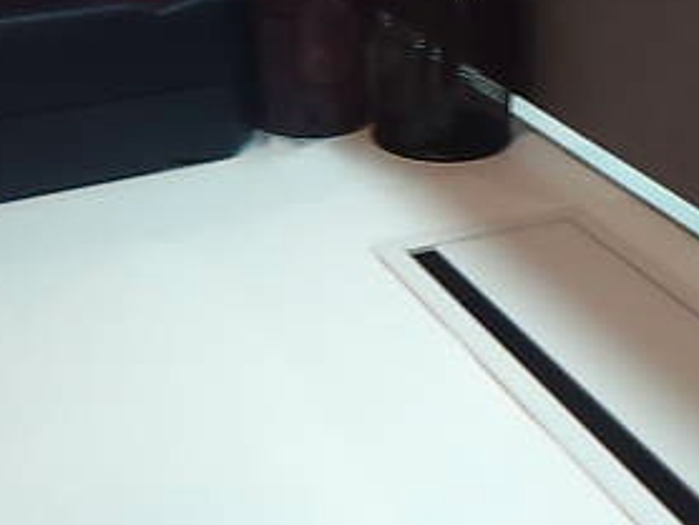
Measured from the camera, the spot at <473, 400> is 0.438 m away.
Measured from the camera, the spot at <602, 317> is 0.491 m away.
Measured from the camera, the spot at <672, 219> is 0.581 m away.
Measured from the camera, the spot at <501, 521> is 0.372 m away.
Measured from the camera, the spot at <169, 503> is 0.390 m away.
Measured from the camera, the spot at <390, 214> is 0.594 m away.
